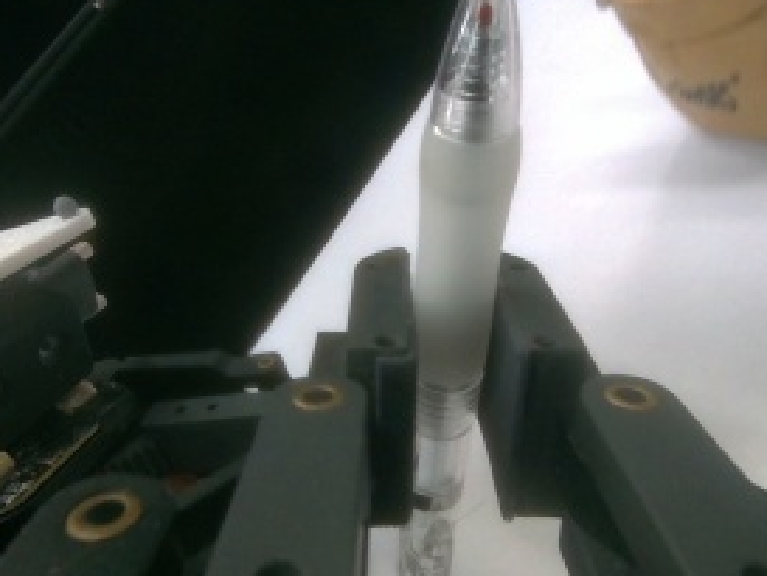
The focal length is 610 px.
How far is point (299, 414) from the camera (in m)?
0.066
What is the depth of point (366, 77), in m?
1.209
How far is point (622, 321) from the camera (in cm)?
22.8
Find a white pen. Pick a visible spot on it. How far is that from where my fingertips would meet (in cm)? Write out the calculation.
Where the fingertips would meet: at (435, 303), depth ~ 11.2 cm
White pen: at (473, 133), depth ~ 6.9 cm
Forward = object depth - fingertip depth = 6.9 - 11.2 = -4.3 cm
Right of the fingertips ~ 0.1 cm
Down from the fingertips ~ -2.2 cm
Total distance = sqrt(forward**2 + right**2 + down**2) = sqrt((-4.3)**2 + 0.1**2 + (-2.2)**2) = 4.8 cm
